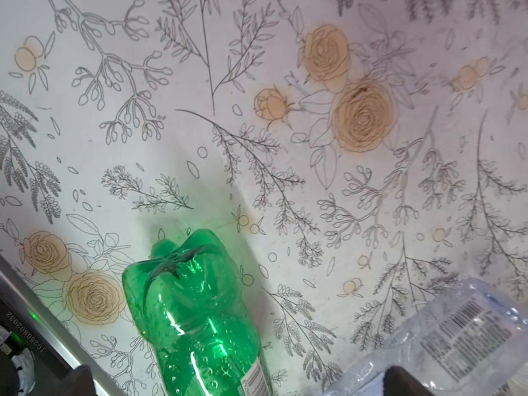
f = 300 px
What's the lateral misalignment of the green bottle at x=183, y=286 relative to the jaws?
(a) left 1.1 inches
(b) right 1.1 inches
a
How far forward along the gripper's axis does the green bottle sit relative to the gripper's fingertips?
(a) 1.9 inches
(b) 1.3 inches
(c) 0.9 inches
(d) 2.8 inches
a
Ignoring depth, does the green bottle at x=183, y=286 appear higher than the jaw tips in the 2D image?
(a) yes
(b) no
a
